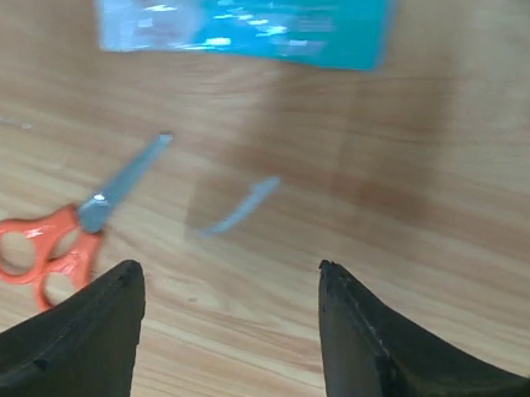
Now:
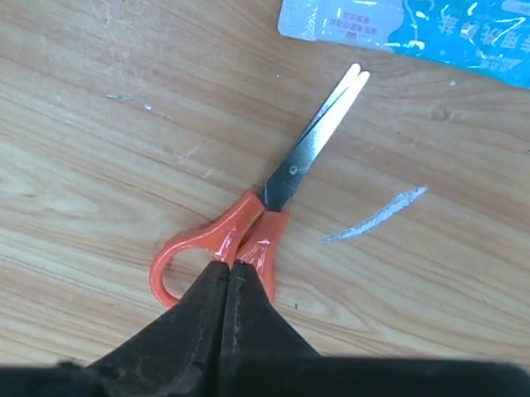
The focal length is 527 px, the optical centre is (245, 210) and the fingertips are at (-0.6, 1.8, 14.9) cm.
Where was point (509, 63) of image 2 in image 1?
[314, 45]
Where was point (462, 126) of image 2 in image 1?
[294, 113]
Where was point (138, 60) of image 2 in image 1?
[10, 87]
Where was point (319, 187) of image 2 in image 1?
[181, 185]
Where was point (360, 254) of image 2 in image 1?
[237, 247]
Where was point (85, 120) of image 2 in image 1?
out of view
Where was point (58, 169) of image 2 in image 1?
out of view
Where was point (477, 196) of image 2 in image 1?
[330, 182]
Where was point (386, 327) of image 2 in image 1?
[280, 319]
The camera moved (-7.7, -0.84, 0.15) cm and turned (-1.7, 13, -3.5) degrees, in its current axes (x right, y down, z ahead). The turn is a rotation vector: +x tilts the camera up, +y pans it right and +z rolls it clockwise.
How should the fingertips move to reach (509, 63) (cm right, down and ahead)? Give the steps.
In image 1: (314, 45)
Lens distortion: small
Without the rotation = (314, 45) rotated by (1.7, -13, 3.5) degrees = (205, 30)
Parallax in x = 205 - 509 = -304 px
Pixels from centre = 205 - 245 = -40 px
Depth = (focal length · move right - pixels from centre · move ahead) / parallax = (527 · (-7.7) - (-40) · 0.15) / (-304) = (-4057.9 - (-6)) / (-304) = -4051.9 / (-304) = 13.3 cm
Right of the camera = (x - centre x) · depth / focal length = (509 - 245) · 13.3 / 527 = 6.7 cm
Down from the camera = (y - centre y) · depth / focal length = (63 - 210) · 13.3 / 527 = -3.7 cm
From the fingertips = (right, down, depth) - fingertips = (6.7, -3.7, 13.3) - (-0.6, 1.8, 14.9) = (7.3, -5.5, -1.6) cm
Between the fingers? no
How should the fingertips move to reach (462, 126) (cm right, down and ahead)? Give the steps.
In image 1: (294, 113)
Lens distortion: small
Without the rotation = (294, 113) rotated by (1.7, -13, 3.5) degrees = (180, 96)
Parallax in x = 180 - 462 = -282 px
Pixels from centre = 180 - 245 = -65 px
Depth = (focal length · move right - pixels from centre · move ahead) / parallax = (527 · (-7.7) - (-65) · 0.15) / (-282) = (-4057.9 - (-9.75)) / (-282) = -4048.15 / (-282) = 14.4 cm
Right of the camera = (x - centre x) · depth / focal length = (462 - 245) · 14.4 / 527 = 5.9 cm
Down from the camera = (y - centre y) · depth / focal length = (126 - 210) · 14.4 / 527 = -2.3 cm
From the fingertips = (right, down, depth) - fingertips = (5.9, -2.3, 14.4) - (-0.6, 1.8, 14.9) = (6.5, -4.1, -0.5) cm
Between the fingers? no
